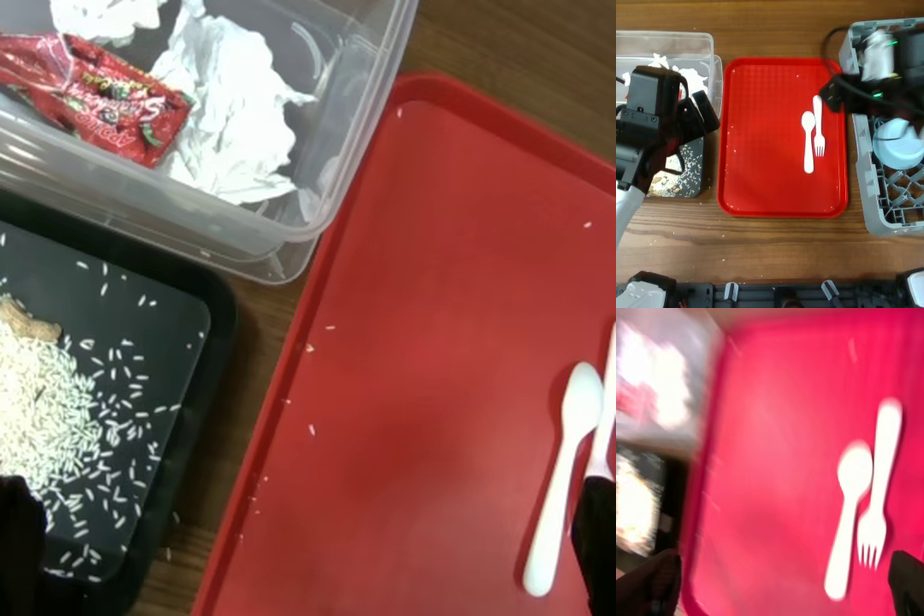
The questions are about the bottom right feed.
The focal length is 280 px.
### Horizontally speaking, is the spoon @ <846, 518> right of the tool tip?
yes

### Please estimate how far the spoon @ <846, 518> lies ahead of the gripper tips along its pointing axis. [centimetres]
16.3 cm

